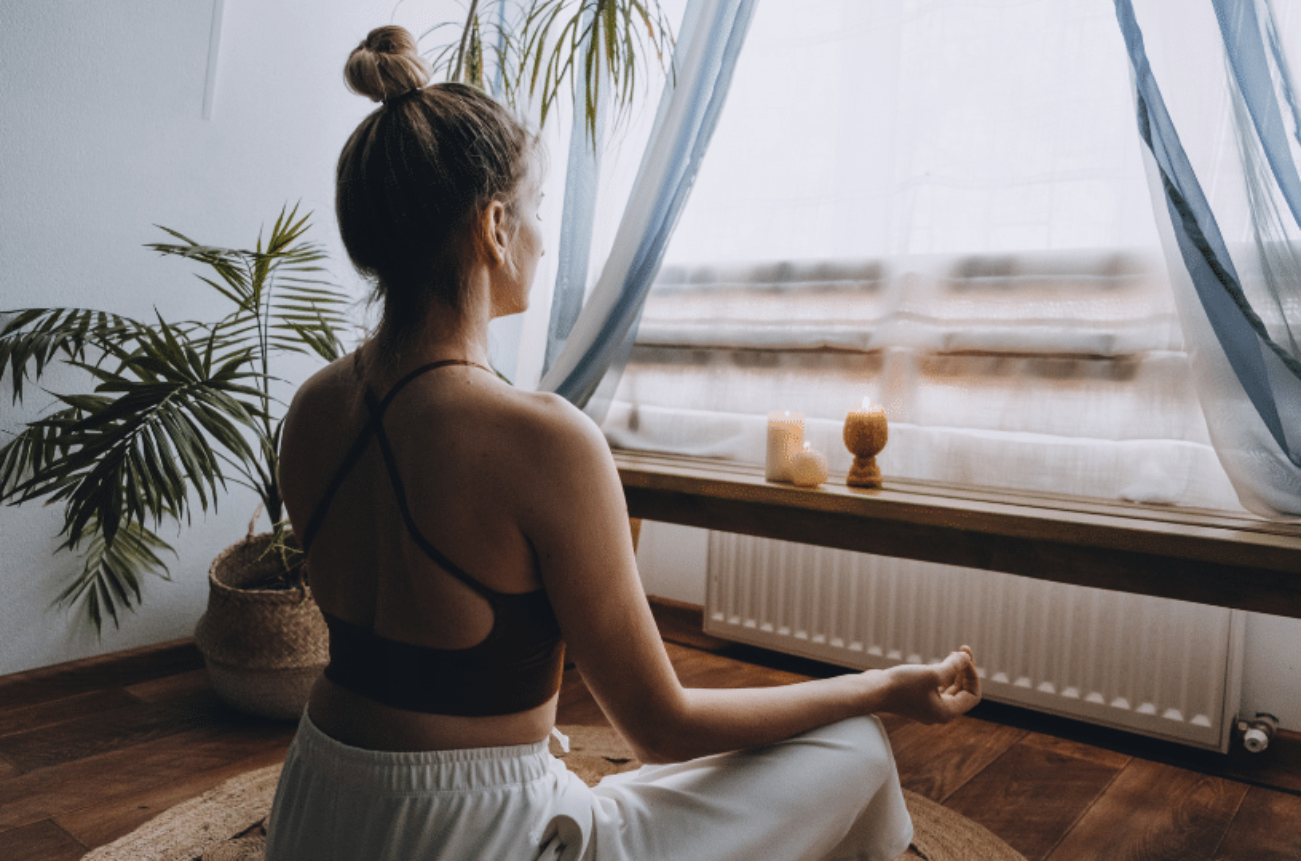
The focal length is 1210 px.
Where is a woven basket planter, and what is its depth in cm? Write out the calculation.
Pixel: (260, 634)
Opposite edges: (235, 543), (283, 719)
Size in pixels = √((283 - 235)² + (719 - 543)²) = 182 px
Actual size ≈ 27.5 cm
Depth = focal length × actual size / size in pixels = 1210 × 27.5 / 182 = 182.8 cm
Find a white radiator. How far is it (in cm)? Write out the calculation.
Pixel: (998, 623)
Opposite edges: (711, 575), (1237, 681)
Size in pixels = √((1237 - 711)² + (681 - 575)²) = 537 px
Actual size ≈ 85.5 cm
Depth = focal length × actual size / size in pixels = 1210 × 85.5 / 537 = 192.7 cm
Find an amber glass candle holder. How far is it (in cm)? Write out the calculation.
Pixel: (866, 444)
Opposite edges: (862, 486), (866, 401)
Size in pixels = √((866 - 862)² + (486 - 401)²) = 85 px
Actual size ≈ 12.8 cm
Depth = focal length × actual size / size in pixels = 1210 × 12.8 / 85 = 182.2 cm
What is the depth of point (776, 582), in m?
2.181
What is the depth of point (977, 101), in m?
1.913
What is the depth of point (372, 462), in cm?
97.3
